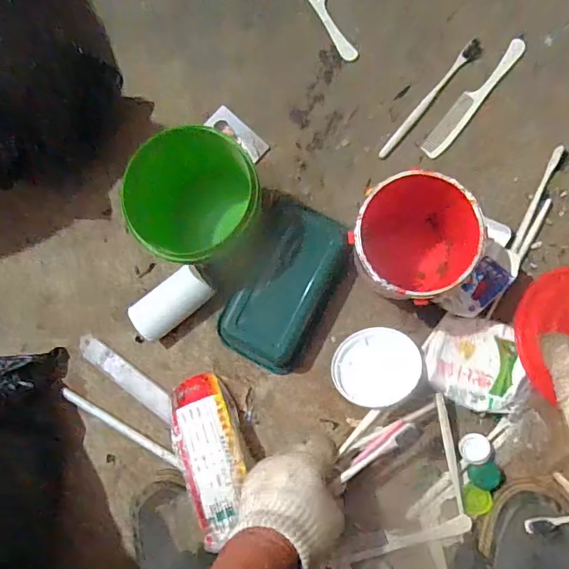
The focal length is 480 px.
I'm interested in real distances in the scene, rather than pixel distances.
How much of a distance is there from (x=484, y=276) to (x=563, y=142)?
183mm

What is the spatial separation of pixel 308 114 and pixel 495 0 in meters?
0.243

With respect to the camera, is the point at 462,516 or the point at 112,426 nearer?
the point at 462,516

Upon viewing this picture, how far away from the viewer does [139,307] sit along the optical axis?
54.1 cm

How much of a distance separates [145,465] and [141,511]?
0.184 ft

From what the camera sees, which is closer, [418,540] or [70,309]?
[418,540]

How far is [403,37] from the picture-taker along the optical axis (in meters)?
0.555

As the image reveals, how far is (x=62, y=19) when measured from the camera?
54.1 cm

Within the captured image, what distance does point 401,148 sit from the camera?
549mm

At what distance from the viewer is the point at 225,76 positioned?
0.564 m

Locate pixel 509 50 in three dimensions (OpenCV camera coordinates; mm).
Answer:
(252, -262, 536)

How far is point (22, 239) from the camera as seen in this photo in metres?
0.571

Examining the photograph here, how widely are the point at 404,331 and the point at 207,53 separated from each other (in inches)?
15.54

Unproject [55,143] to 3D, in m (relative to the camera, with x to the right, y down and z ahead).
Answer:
(-0.266, -0.164, 0.555)

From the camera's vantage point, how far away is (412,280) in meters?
0.544

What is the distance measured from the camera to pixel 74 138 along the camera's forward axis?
1.833 ft

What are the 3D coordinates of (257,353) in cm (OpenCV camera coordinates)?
(-2.9, 7.4, 51.5)

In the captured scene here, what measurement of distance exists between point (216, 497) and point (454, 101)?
0.500 metres

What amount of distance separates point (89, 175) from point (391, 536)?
533 millimetres

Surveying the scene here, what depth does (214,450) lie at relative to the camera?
498 mm
